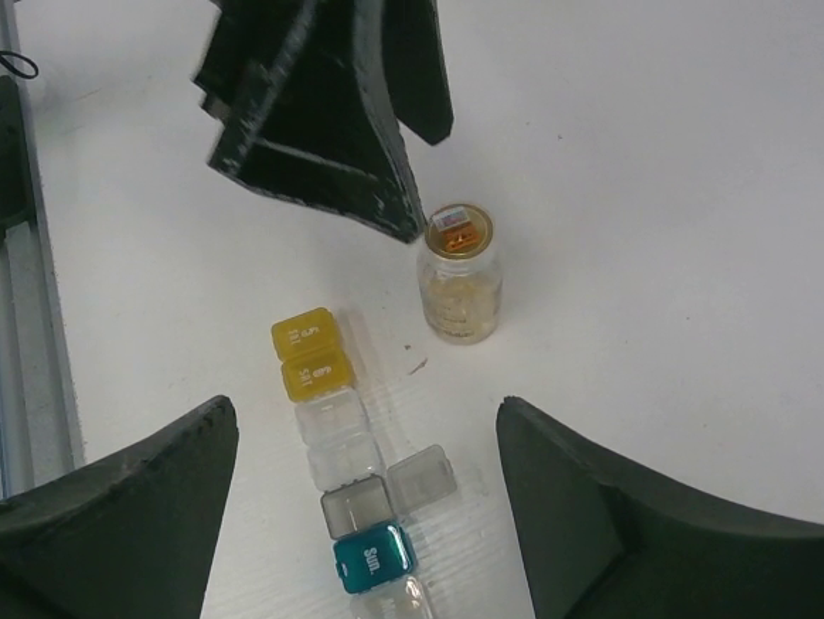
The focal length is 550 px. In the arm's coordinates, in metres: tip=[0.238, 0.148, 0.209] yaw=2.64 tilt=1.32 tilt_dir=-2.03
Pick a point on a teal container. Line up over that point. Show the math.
Teal container: pixel (375, 555)
Where the gripper would land: (419, 506)
Gap right in the picture ≈ -0.025 m
Gap up in the picture ≈ -0.025 m
Picture right, in the arm's axes = (cos(yaw), sin(yaw)) = (cos(2.64), sin(2.64)) = (-0.877, 0.481)
Picture up, in the arm's axes = (-sin(yaw), cos(yaw)) = (-0.481, -0.877)
Move = gap right × picture right + gap up × picture up = -0.025 × (-0.877, 0.481) + (-0.025) × (-0.481, -0.877) = (0.034, 0.010) m
New position = tip + move = (0.238, 0.148) + (0.034, 0.010) = (0.272, 0.158) m
Length of the move = √(0.034² + 0.010²) = 0.035 m
Lined up to begin with (within 0.02 m)? 0.035 ≥ 0.02, so no
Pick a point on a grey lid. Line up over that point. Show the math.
Grey lid: pixel (419, 480)
Where the gripper would land: (419, 506)
Gap right in the picture ≈ 0.000 m
Gap up in the picture ≈ 0.013 m
Picture right, in the arm's axes = (cos(yaw), sin(yaw)) = (cos(2.64), sin(2.64)) = (-0.877, 0.481)
Picture up, in the arm's axes = (-sin(yaw), cos(yaw)) = (-0.481, -0.877)
Move = gap right × picture right + gap up × picture up = 0.000 × (-0.877, 0.481) + 0.013 × (-0.481, -0.877) = (-0.006, -0.011) m
New position = tip + move = (0.238, 0.148) + (-0.006, -0.011) = (0.232, 0.137) m
Length of the move = √((-0.006)² + (-0.011)²) = 0.013 m
Lined up to begin with (within 0.02 m)? 0.013 < 0.02, so yes
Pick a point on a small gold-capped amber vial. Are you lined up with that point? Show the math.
Small gold-capped amber vial: pixel (312, 332)
Where the gripper would land: (419, 506)
Gap right in the picture ≈ -0.067 m
Gap up in the picture ≈ 0.112 m
Picture right, in the arm's axes = (cos(yaw), sin(yaw)) = (cos(2.64), sin(2.64)) = (-0.877, 0.481)
Picture up, in the arm's axes = (-sin(yaw), cos(yaw)) = (-0.481, -0.877)
Move = gap right × picture right + gap up × picture up = -0.067 × (-0.877, 0.481) + 0.112 × (-0.481, -0.877) = (0.005, -0.130) m
New position = tip + move = (0.238, 0.148) + (0.005, -0.130) = (0.243, 0.018) m
Length of the move = √(0.005² + (-0.130)²) = 0.130 m
Lined up (within 0.02 m)? 0.130 ≥ 0.02, so no
